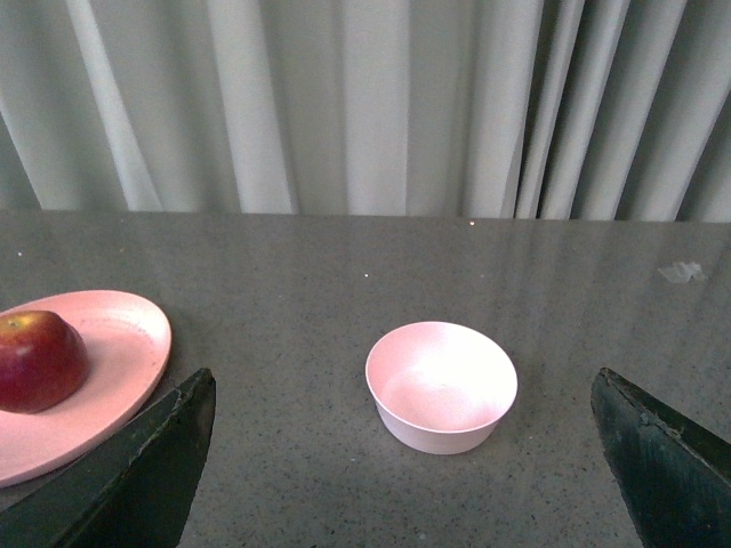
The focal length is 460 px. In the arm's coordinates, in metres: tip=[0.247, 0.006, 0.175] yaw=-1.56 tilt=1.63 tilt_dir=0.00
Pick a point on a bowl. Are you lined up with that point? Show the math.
Bowl: pixel (442, 383)
Spot straight below the gripper: below the picture
Offset right in the picture ≈ 0.058 m
Offset up in the picture ≈ 0.257 m
Picture right, in the arm's axes = (cos(yaw), sin(yaw)) = (cos(-1.56), sin(-1.56)) = (0.011, -1.000)
Picture up, in the arm's axes = (-sin(yaw), cos(yaw)) = (1.000, 0.011)
Move = offset right × picture right + offset up × picture up = 0.058 × (0.011, -1.000) + 0.257 × (1.000, 0.011) = (0.258, -0.055) m
New position = tip + move = (0.247, 0.006) + (0.258, -0.055) = (0.505, -0.049) m
Distance to move = √(0.258² + (-0.055)²) = 0.264 m
Lined up (within 0.02 m)? 0.264 ≥ 0.02, so no
